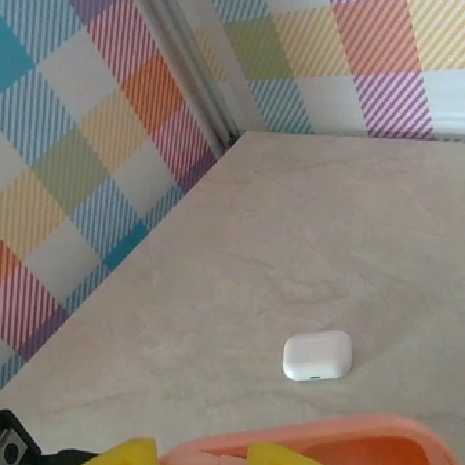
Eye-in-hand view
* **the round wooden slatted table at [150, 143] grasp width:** round wooden slatted table not visible
* **pixel of the small white case:** [318, 356]
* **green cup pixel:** not in frame
